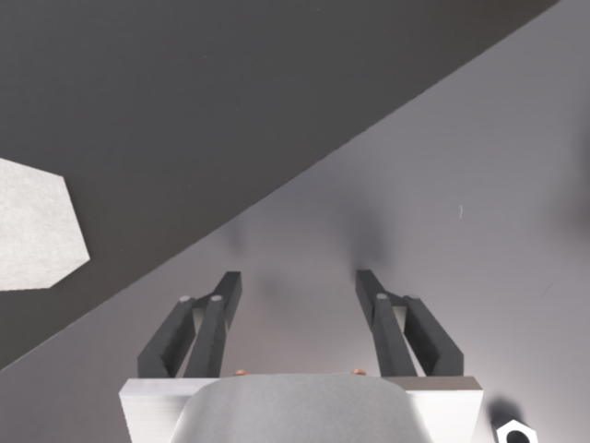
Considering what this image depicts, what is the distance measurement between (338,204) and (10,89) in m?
2.24

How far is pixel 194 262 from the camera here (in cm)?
20.5

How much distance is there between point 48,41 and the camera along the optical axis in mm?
1531

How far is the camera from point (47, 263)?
107.7 cm

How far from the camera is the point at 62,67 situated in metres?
1.47

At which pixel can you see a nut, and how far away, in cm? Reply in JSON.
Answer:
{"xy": [509, 424], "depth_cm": 13.6}

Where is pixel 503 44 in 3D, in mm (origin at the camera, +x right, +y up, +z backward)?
(132, 111, -174)

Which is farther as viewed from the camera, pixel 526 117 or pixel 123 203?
pixel 123 203

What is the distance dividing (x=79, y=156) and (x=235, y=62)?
2.866 feet

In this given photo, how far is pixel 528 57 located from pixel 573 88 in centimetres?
3.1

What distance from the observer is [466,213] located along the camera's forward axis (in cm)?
16.4

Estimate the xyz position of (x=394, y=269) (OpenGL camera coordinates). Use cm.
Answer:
(6.1, -2.9, -16.9)

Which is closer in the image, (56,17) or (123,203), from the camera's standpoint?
(123,203)

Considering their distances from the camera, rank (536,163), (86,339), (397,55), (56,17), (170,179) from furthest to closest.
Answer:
1. (56,17)
2. (170,179)
3. (397,55)
4. (86,339)
5. (536,163)

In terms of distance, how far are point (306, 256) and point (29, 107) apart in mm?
2028

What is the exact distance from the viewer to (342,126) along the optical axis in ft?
3.33

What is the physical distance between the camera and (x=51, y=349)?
0.738 ft

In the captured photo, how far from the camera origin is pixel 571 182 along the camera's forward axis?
0.504 ft
